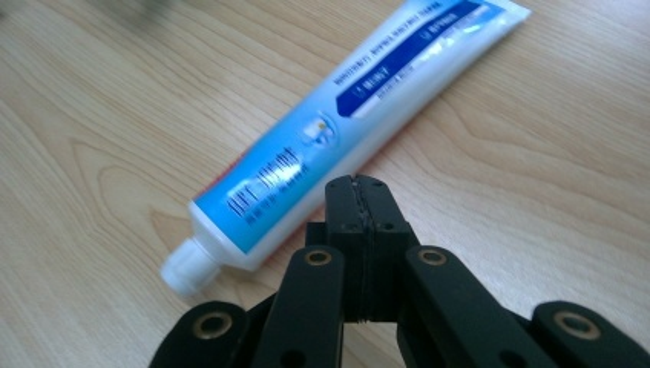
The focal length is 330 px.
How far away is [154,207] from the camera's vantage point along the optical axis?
164 mm

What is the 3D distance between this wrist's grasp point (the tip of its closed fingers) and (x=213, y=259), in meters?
0.058

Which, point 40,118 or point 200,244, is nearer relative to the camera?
point 200,244

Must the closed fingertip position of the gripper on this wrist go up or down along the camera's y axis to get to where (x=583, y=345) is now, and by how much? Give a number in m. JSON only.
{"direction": "down", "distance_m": 0.017}

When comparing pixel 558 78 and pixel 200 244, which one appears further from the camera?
pixel 558 78

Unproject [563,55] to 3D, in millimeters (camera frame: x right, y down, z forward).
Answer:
(122, -65, 167)

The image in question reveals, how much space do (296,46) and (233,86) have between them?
4.3 cm

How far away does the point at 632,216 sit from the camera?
136 mm

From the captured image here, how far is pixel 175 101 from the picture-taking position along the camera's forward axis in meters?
0.187

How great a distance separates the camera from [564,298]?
129 millimetres

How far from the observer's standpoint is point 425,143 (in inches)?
6.27

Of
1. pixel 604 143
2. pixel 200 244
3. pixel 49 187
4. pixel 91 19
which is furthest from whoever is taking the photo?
pixel 91 19

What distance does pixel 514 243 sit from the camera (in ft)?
0.453

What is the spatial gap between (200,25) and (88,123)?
0.089 metres

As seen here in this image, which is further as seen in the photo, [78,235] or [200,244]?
[78,235]

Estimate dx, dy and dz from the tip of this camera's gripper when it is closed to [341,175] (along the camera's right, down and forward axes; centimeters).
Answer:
(-0.2, -1.2, 2.4)

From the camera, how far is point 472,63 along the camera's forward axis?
17.2cm

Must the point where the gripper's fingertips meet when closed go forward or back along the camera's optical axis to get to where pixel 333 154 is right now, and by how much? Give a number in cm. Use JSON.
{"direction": "forward", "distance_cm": 1.9}

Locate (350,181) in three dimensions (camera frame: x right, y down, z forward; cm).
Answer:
(1.0, -0.1, 12.4)

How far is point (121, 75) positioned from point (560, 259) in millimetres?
247

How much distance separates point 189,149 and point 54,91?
0.347 ft

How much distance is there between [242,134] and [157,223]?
61mm

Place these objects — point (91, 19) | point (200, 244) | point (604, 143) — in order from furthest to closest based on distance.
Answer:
point (91, 19), point (604, 143), point (200, 244)

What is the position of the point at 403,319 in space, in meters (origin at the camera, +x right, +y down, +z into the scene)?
(0.018, 0.031, 0.075)

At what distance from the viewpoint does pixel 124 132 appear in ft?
0.601

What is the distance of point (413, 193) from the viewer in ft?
0.496
